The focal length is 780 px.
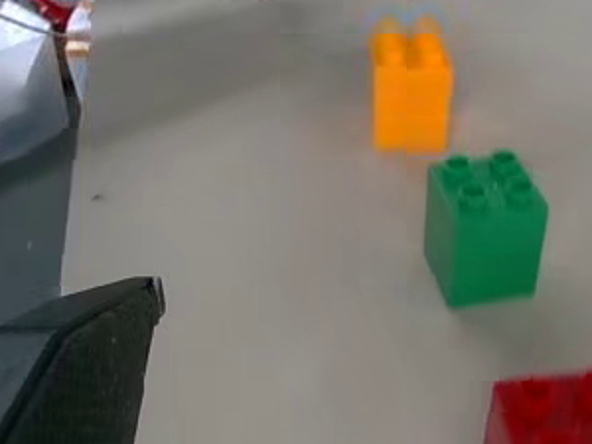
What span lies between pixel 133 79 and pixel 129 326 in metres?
0.31

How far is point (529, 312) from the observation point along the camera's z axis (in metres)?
0.25

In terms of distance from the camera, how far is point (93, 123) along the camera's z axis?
1.159ft

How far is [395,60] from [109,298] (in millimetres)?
244

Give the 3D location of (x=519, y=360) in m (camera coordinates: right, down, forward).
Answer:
(0.070, 0.043, 0.236)

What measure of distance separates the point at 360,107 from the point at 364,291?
0.381ft

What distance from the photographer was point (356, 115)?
1.141ft

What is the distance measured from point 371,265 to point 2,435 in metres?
0.21

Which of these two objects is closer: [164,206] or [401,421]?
[401,421]

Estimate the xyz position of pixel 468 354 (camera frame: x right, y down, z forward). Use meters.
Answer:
(0.054, 0.041, 0.239)

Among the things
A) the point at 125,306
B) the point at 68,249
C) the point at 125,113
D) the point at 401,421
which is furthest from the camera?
the point at 125,113

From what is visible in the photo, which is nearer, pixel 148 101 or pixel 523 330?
pixel 523 330

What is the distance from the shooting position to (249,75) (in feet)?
1.24

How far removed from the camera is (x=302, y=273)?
272mm

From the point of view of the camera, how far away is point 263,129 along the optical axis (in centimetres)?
34.3

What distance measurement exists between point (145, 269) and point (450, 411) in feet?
0.39

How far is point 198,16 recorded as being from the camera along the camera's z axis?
431 millimetres

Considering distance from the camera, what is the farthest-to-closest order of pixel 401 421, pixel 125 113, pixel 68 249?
1. pixel 125 113
2. pixel 68 249
3. pixel 401 421

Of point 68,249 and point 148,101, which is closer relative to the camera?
point 68,249

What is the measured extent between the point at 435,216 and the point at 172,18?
0.763ft

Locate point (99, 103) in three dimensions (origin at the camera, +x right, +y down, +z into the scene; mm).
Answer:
(-87, -53, 365)

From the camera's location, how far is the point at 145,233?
292 millimetres

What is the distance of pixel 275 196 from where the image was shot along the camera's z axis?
0.31 metres
